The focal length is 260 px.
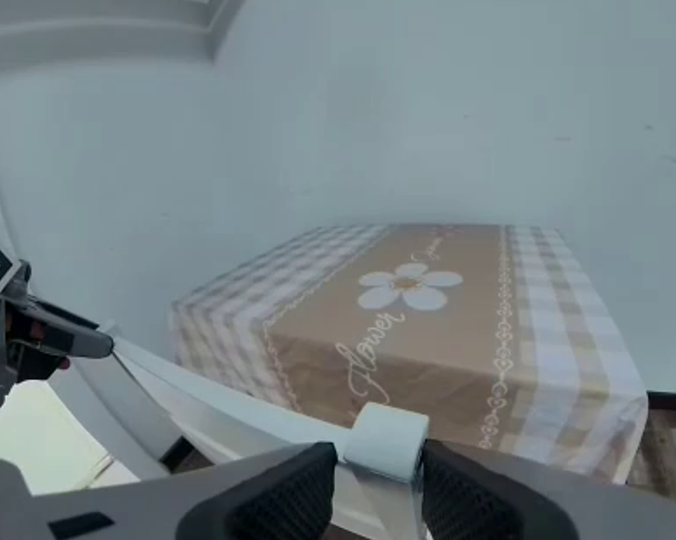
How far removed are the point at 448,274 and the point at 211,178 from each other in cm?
109.5

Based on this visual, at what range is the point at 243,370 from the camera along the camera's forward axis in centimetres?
48.6

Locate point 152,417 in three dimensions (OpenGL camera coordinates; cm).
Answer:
(-75.3, -54.3, -84.3)

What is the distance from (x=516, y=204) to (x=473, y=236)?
0.24 m

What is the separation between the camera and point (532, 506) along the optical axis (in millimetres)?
39

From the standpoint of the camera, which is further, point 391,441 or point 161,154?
point 161,154

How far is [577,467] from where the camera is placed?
0.570ft

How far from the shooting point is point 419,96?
0.73 meters

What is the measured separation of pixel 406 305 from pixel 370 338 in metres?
0.09

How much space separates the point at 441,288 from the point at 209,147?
3.831 feet

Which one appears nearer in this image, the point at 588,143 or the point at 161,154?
the point at 588,143

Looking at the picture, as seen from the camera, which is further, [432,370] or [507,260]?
[507,260]

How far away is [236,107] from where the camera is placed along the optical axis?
1.09 m

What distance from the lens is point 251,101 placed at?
104.1 cm

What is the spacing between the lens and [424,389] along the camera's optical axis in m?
0.26

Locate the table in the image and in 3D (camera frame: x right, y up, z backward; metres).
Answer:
[422, 330], at (0.101, -0.071, -0.299)

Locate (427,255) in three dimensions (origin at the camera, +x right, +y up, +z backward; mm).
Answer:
(185, 34, -528)

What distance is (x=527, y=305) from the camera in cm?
29.6
